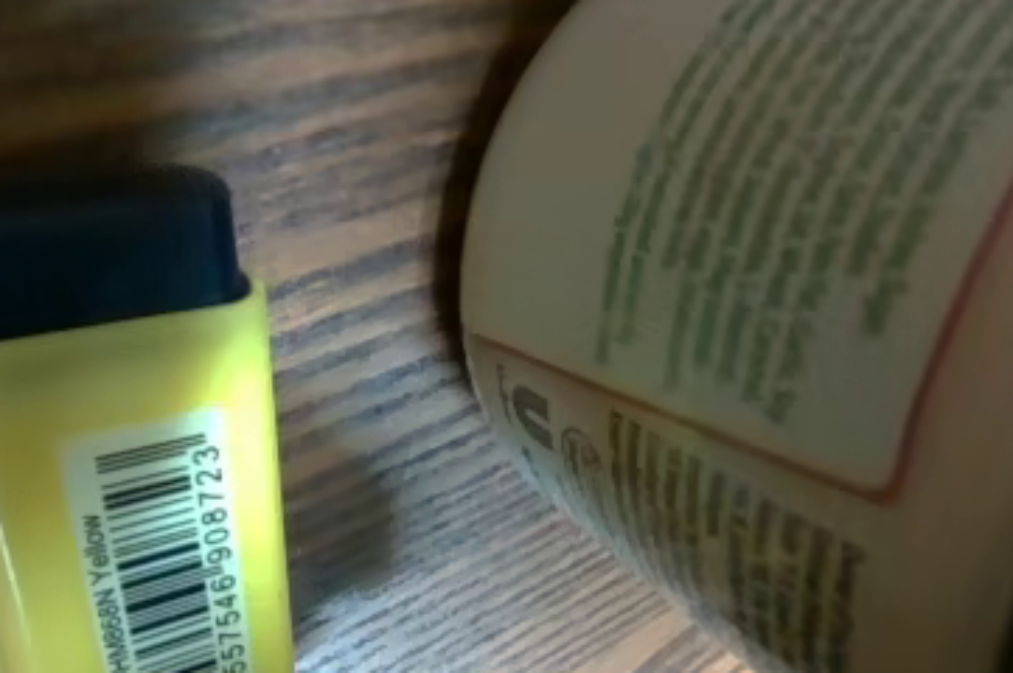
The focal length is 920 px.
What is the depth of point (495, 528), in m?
0.11
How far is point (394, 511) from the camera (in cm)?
10.2
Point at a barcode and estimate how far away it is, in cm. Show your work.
Pixel: (147, 472)
Edge pixels: (92, 590), (238, 561)
Span in the image = √((238 - 92)² + (590 - 561)²) = 149 px
Physical span ≈ 1.2 cm
Distance from the camera = focal length × physical span / span in the image = 920 × 1.2 / 149 = 7.4 cm
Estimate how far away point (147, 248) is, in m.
0.06
